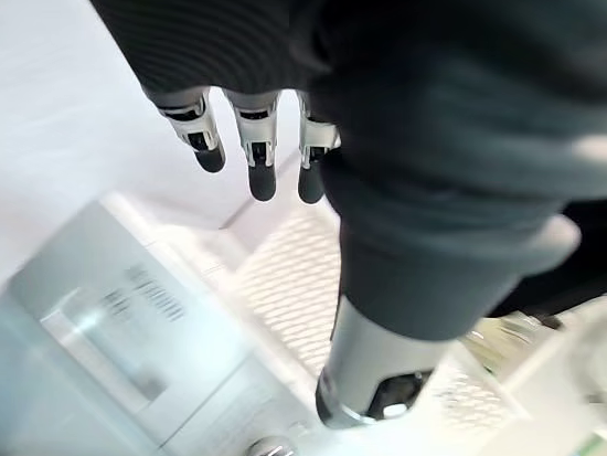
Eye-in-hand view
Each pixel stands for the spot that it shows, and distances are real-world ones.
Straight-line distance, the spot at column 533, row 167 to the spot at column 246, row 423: 33cm.
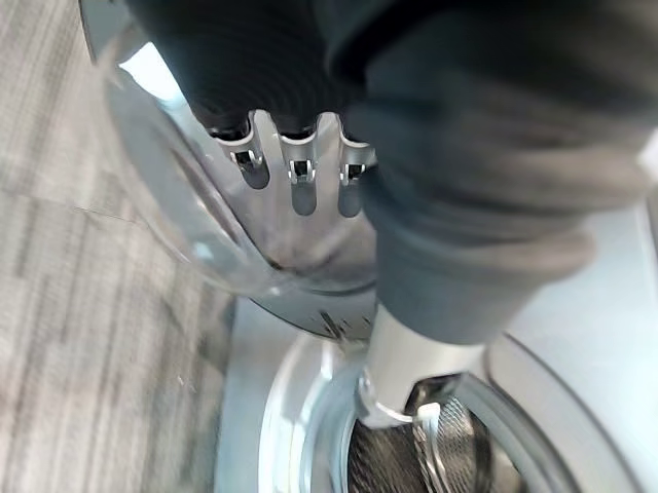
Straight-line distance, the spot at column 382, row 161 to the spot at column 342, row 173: 9cm.
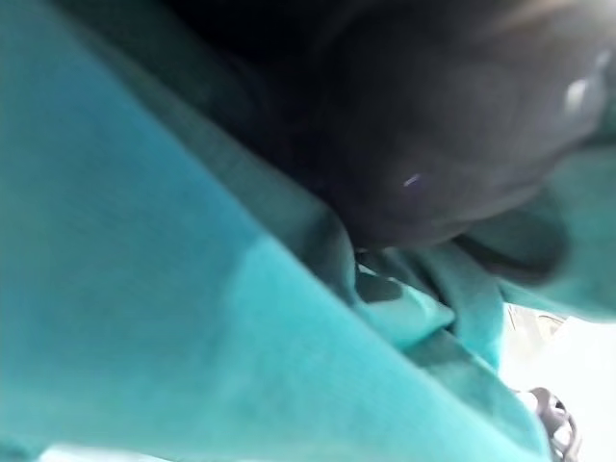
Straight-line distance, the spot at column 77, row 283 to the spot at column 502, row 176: 8cm.
